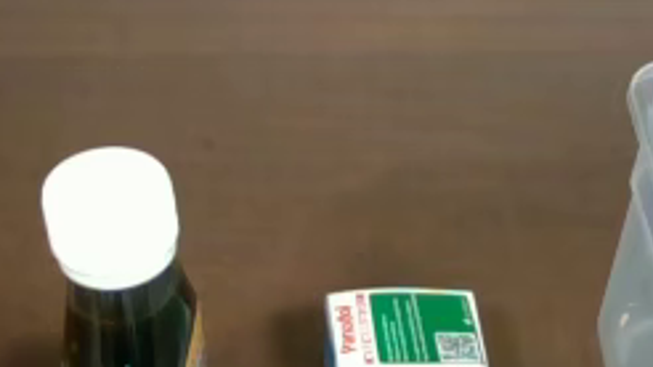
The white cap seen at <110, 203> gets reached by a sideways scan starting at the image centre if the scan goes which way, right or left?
Left.

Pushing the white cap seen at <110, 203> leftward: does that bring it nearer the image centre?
No.

